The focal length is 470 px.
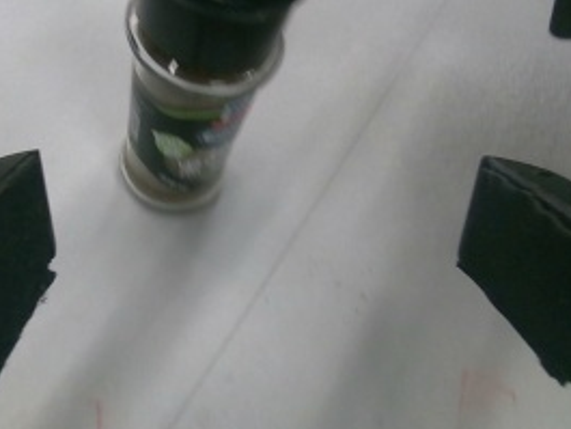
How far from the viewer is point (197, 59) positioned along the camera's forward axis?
4.30 inches

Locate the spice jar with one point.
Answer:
(188, 141)

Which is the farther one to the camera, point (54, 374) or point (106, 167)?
point (106, 167)

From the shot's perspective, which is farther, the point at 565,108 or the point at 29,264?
the point at 565,108

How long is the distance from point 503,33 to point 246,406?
0.268 meters

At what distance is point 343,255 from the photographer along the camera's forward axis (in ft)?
0.653

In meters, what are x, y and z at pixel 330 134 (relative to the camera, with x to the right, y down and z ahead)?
(0.020, -0.037, 0.224)

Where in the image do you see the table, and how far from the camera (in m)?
[479, 391], 0.193 m

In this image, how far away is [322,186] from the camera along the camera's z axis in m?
0.210

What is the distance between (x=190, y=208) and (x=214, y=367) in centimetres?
6.1

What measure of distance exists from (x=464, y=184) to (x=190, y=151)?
150 mm

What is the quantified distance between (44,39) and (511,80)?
250 millimetres

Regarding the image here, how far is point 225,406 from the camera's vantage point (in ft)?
0.518

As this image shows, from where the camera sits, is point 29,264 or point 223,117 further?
point 223,117

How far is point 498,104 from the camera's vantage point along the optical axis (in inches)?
10.72

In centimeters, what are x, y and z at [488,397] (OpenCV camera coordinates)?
(7.9, 7.2, 19.4)

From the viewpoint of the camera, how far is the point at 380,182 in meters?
0.222

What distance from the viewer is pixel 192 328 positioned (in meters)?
0.165

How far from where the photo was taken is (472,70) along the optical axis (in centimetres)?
27.8
